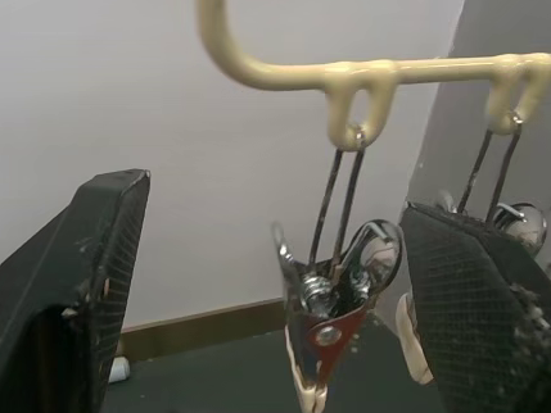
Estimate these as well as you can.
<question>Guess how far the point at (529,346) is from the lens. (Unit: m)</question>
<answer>0.068 m</answer>
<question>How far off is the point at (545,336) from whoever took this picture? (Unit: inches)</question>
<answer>2.6 in</answer>
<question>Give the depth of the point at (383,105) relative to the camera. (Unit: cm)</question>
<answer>16.8 cm</answer>
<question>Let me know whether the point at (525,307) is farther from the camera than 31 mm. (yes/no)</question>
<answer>Yes</answer>
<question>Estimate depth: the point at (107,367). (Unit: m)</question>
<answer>0.075 m</answer>
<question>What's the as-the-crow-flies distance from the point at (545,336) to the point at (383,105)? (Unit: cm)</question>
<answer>11.3 cm</answer>
